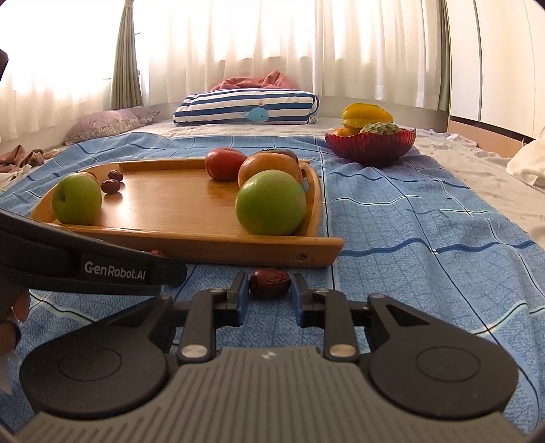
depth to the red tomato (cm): 33.9
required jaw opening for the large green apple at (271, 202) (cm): 5.6
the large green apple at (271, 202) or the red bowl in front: large green apple
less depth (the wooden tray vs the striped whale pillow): wooden tray
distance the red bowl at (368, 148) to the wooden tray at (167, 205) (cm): 38.4
